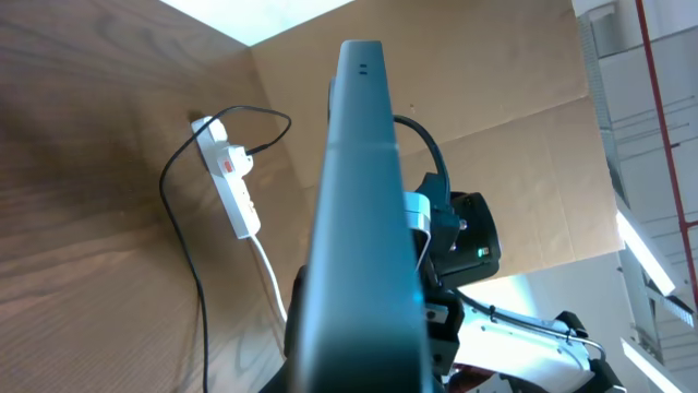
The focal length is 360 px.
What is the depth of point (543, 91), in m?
0.856
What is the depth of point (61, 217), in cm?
31.5
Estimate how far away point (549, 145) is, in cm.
88.4
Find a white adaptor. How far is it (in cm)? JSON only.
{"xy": [229, 163], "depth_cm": 55.9}
